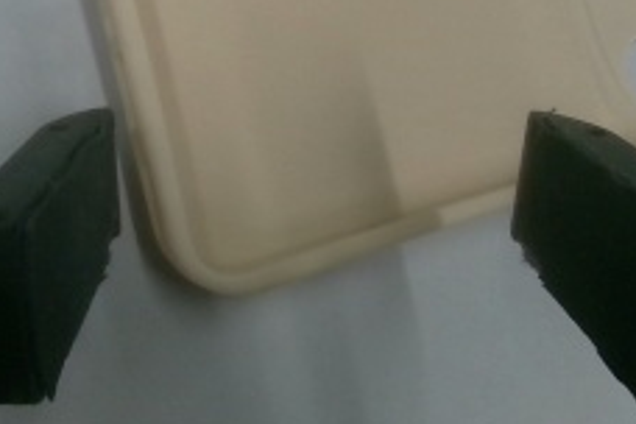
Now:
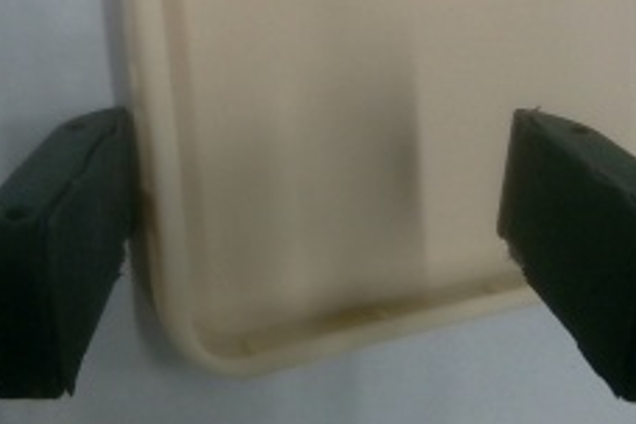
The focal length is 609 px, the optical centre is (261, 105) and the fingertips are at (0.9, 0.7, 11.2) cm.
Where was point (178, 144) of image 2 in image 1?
[162, 106]
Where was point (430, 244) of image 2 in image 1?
[398, 168]
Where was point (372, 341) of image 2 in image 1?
[357, 252]
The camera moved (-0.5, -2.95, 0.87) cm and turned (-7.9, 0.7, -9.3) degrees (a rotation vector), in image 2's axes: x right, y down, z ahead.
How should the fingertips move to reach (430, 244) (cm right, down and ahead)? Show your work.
In image 1: (398, 168)
Lens distortion: small
Without the rotation = (398, 168) rotated by (7.9, -0.7, 9.3) degrees = (384, 105)
Parallax in y = 105 - 244 = -139 px
Pixels from centre = 105 - 105 = 0 px
Depth = (focal length × move down - pixels from centre × move ahead) / parallax = (609 × (-2.95) - 0 × 0.87) / (-139) = (-1796.55 - 0) / (-139) = -1796.55 / (-139) = 12.9 cm
Right of the camera = (x - centre x) × depth / focal length = (430 - 261) × 12.9 / 609 = 3.6 cm
Down from the camera = (y - centre y) × depth / focal length = (244 - 105) × 12.9 / 609 = 2.9 cm
From the fingertips = (right, down, depth) - fingertips = (3.6, 2.9, 12.9) - (0.9, 0.7, 11.2) = (2.7, 2.2, 1.7) cm
Is that point where the fingertips would close? no
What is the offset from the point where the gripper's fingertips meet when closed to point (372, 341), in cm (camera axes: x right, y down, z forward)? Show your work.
In image 1: (357, 252)
Lens distortion: small
Without the rotation = (357, 252) rotated by (7.9, -0.7, 9.3) degrees = (329, 178)
Parallax in y = 178 - 341 = -163 px
Pixels from centre = 178 - 105 = 73 px
Depth = (focal length × move down - pixels from centre × move ahead) / parallax = (609 × (-2.95) - 73 × 0.87) / (-163) = (-1796.55 - 63.51) / (-163) = -1860.06 / (-163) = 11.4 cm
Right of the camera = (x - centre x) × depth / focal length = (372 - 261) × 11.4 / 609 = 2.1 cm
Down from the camera = (y - centre y) × depth / focal length = (341 - 105) × 11.4 / 609 = 4.4 cm
From the fingertips = (right, down, depth) - fingertips = (2.1, 4.4, 11.4) - (0.9, 0.7, 11.2) = (1.2, 3.7, 0.2) cm
Is that point where the fingertips would close? no
